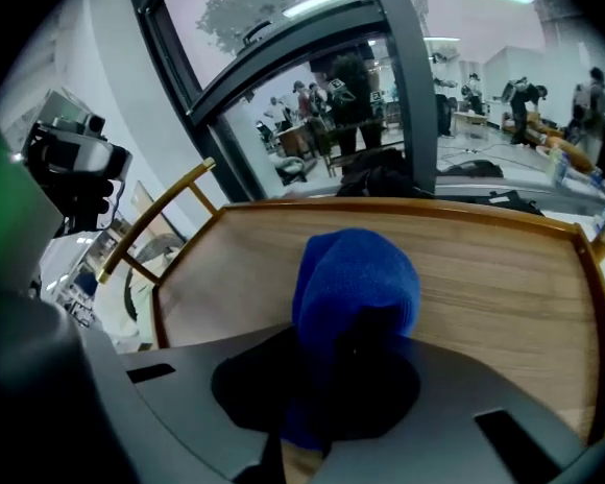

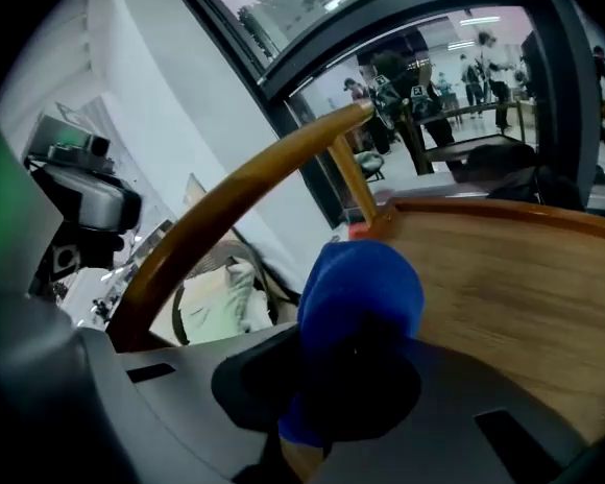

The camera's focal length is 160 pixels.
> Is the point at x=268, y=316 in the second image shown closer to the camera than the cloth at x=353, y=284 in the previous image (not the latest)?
No.
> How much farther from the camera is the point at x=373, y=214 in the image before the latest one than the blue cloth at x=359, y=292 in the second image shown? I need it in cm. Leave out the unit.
8.5
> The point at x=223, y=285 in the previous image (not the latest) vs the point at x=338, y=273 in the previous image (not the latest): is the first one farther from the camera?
Yes.
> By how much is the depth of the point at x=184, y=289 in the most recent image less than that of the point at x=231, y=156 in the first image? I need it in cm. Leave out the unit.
16.0
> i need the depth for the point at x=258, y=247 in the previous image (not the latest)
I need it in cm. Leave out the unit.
22.2
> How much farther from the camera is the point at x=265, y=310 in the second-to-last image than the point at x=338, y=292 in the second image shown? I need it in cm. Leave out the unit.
6.4
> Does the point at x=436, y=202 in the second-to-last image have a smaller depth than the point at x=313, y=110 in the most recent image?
Yes.
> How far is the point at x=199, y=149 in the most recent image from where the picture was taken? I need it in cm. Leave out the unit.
42.7
